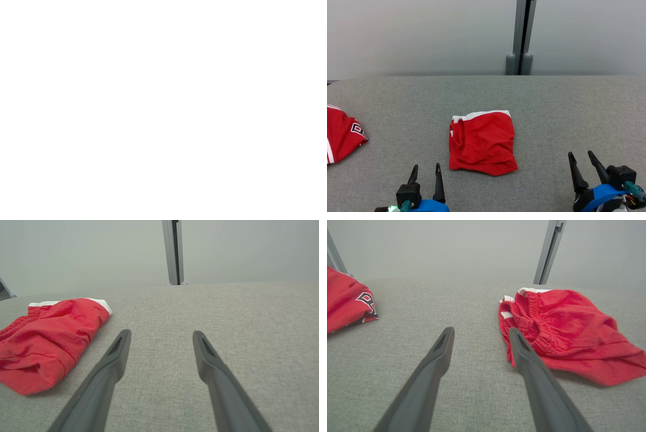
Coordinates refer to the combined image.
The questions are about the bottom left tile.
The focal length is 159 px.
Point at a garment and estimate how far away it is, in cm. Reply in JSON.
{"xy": [45, 340], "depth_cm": 18.8}
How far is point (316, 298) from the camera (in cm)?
27.0
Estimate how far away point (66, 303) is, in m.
0.26
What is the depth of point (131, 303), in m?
0.33
